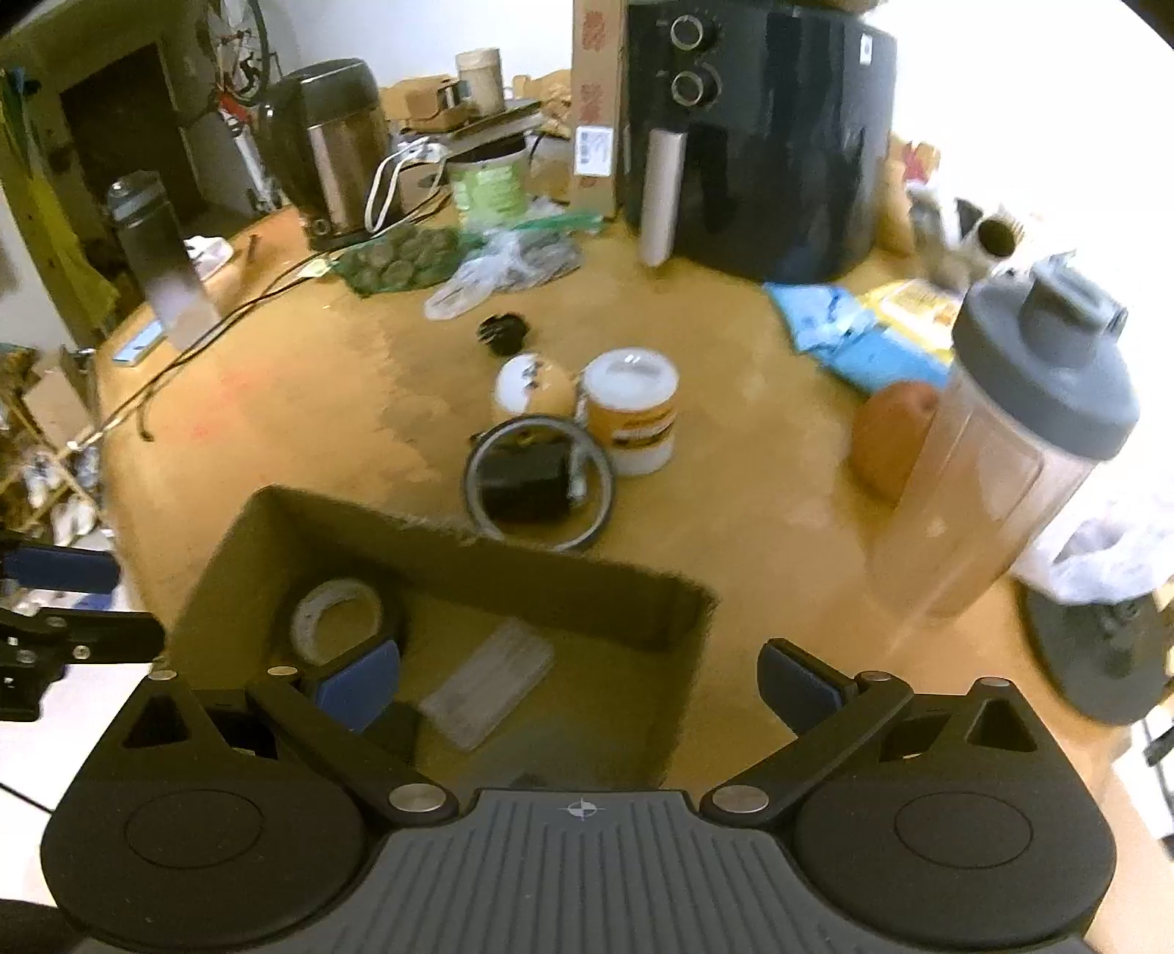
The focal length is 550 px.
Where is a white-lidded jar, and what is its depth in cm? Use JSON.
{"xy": [635, 419], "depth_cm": 30.5}
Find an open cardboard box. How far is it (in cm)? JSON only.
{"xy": [470, 551], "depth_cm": 24.2}
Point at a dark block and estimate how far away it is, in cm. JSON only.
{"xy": [540, 485], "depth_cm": 29.9}
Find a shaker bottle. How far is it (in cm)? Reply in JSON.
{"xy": [1006, 470], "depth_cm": 16.9}
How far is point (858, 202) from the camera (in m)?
0.424
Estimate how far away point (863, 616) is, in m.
0.272
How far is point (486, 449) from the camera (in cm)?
31.9
